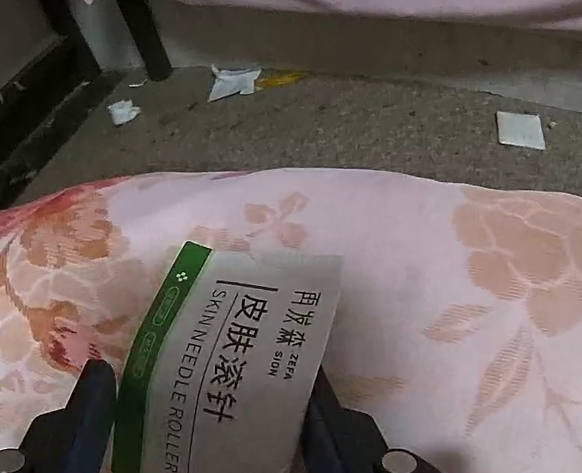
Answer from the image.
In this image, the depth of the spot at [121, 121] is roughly 1098 millimeters.
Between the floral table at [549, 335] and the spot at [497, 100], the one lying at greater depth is the spot at [497, 100].
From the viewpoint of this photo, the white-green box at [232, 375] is 103 millimeters away.
